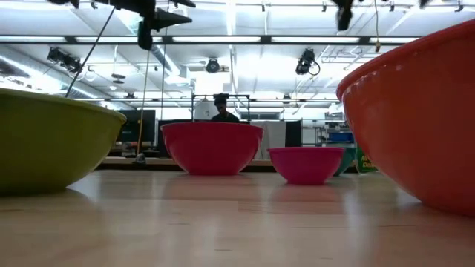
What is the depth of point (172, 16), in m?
0.51
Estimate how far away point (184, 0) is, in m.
0.48
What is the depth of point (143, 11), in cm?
46.0
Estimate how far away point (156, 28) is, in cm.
49.8
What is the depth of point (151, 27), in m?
0.49
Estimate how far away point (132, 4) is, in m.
0.45
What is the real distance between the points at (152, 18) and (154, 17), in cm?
0.8
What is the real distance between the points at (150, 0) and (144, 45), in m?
0.09
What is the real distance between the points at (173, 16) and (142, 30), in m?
0.07
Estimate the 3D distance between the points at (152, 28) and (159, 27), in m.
0.02
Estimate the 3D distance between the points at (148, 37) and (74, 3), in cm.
13.0
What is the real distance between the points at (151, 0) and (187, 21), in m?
0.08
